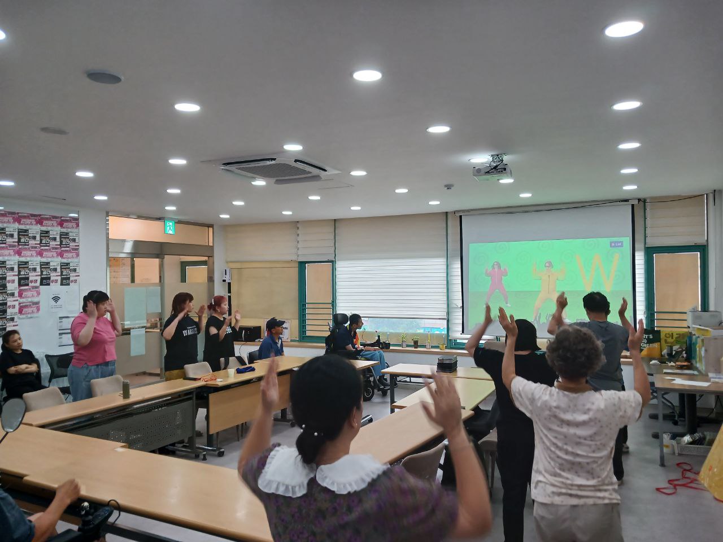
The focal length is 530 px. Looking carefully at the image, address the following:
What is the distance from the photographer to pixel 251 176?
541 centimetres

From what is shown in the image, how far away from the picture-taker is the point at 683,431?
5906 mm

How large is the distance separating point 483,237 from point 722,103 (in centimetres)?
496

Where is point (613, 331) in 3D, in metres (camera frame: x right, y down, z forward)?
(1.94, 0.47, 4.05)

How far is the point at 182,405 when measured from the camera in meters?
5.28

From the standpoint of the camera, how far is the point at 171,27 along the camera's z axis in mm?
2355

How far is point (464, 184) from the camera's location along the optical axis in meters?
6.33

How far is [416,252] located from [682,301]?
162 inches

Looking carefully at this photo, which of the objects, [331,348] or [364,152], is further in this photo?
[331,348]

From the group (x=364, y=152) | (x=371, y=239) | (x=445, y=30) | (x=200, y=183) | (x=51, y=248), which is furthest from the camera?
(x=371, y=239)

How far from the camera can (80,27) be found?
7.72 ft

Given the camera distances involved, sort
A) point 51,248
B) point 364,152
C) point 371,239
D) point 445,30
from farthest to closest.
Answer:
1. point 371,239
2. point 51,248
3. point 364,152
4. point 445,30

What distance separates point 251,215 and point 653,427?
6.73m

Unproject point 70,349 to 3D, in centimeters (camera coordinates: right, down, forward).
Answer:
(-425, 115, 770)

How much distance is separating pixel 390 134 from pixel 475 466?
3.37 m

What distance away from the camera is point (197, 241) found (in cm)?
1020

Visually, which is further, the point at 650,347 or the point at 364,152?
the point at 650,347

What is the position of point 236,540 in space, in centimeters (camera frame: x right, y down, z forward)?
(-48, 104, 204)

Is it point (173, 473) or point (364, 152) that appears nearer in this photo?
point (173, 473)

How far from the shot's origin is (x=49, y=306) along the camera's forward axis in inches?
291

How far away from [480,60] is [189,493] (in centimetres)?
256

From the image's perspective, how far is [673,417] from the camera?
6.49 metres

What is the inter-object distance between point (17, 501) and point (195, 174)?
3.51 m
